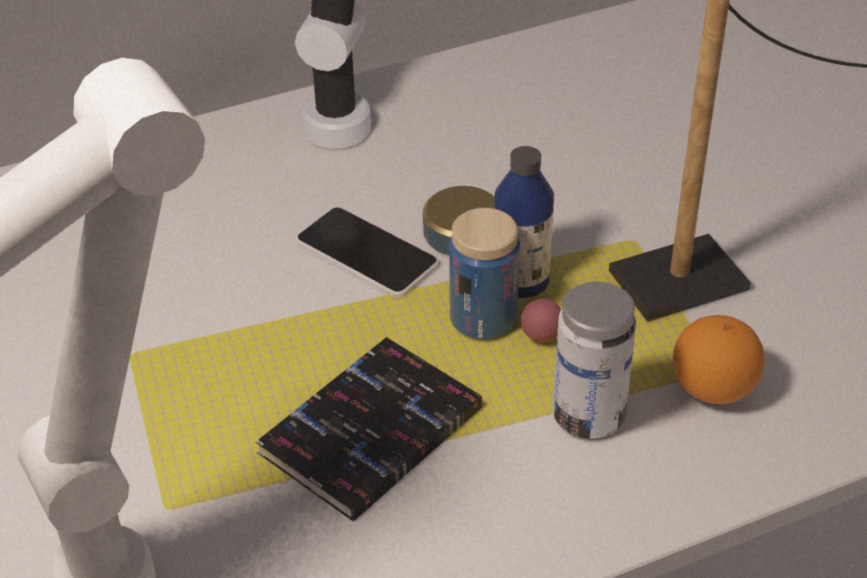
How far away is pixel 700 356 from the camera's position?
1.29 meters

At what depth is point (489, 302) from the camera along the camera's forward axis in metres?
1.36

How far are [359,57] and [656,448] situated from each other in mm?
2170

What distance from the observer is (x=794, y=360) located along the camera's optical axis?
1.38 meters

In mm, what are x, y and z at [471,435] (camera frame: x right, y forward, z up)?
(35, 1315, -135)

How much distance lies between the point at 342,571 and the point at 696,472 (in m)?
0.33

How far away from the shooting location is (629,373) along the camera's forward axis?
127.0cm

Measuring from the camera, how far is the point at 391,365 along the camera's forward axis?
4.461 feet

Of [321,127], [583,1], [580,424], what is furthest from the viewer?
[583,1]

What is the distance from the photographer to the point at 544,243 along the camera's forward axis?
55.46 inches

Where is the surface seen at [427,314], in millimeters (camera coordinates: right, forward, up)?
(-6, 1433, -26)

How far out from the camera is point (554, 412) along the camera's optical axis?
4.328 ft

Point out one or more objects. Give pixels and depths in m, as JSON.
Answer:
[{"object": "phone", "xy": [368, 252], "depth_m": 1.490}, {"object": "bottle", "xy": [529, 217], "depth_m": 1.376}]

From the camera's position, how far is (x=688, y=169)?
4.446 ft

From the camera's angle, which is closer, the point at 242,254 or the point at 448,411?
the point at 448,411

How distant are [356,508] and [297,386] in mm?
171

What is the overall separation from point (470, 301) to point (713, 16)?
348 mm

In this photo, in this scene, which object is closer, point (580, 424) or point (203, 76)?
point (580, 424)
